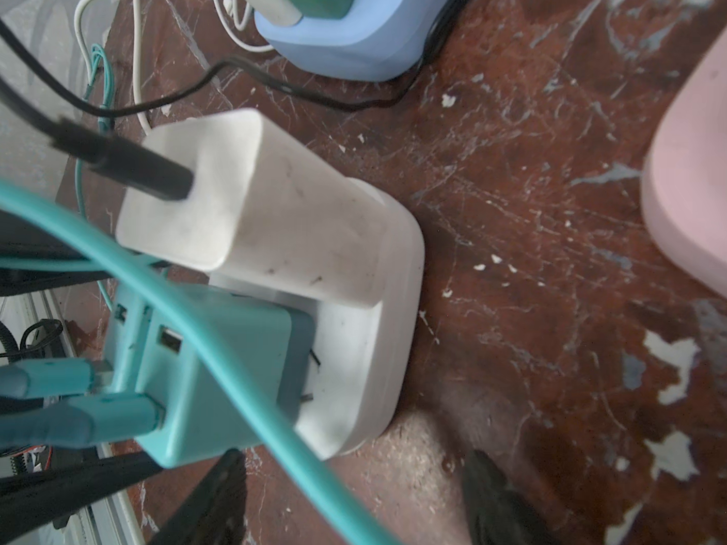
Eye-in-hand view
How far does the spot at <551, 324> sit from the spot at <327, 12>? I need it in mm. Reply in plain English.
The straight-line distance between the spot at <327, 12> and the spot at <551, 324> is 135mm.
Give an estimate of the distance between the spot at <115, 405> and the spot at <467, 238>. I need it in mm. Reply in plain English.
The Euclidean distance from the spot at <115, 405> to the spot at <467, 238> measures 117mm.
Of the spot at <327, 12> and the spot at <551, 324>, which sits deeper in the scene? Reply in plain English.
Ranking the spot at <327, 12> and the spot at <551, 324> by depth, the farther comes out as the spot at <327, 12>.
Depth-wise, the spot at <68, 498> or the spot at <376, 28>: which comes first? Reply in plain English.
From the camera's viewpoint, the closer of the spot at <68, 498> and the spot at <376, 28> is the spot at <68, 498>.
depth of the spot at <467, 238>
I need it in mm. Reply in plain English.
The spot at <467, 238> is at a depth of 131mm.
